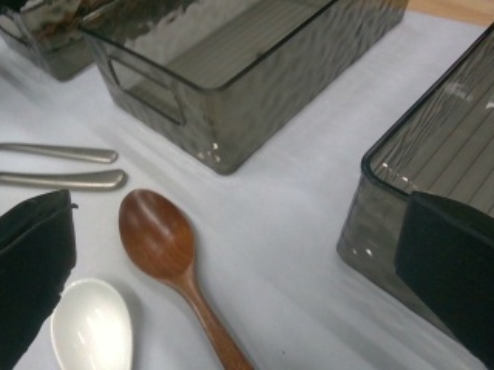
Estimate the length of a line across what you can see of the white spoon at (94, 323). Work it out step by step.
Actual size: about 4.3 cm
Edges: (50, 323), (131, 323)
Size in pixels = 131 - 50 = 81 px
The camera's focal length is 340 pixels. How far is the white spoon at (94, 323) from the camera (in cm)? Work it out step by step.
Distance = focal length * actual size / size in pixels = 340 * 4.3 / 81 = 18.0 cm
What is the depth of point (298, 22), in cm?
34.4
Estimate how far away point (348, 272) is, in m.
0.185
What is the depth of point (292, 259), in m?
0.195
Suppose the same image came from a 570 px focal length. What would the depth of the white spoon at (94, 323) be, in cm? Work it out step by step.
Distance = focal length * actual size / size in pixels = 570 * 4.3 / 81 = 30.3 cm
